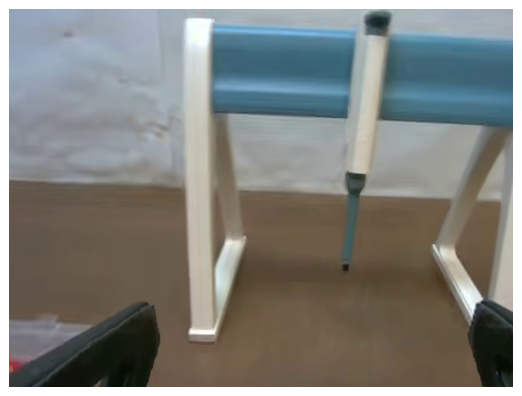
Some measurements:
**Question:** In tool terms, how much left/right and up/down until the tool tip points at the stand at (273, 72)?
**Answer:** left: 39 mm; up: 31 mm

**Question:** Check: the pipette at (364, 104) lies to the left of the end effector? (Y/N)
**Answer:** N

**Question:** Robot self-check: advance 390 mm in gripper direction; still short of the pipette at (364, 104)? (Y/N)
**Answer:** N

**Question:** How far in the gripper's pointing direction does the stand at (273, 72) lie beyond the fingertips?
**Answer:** 236 mm

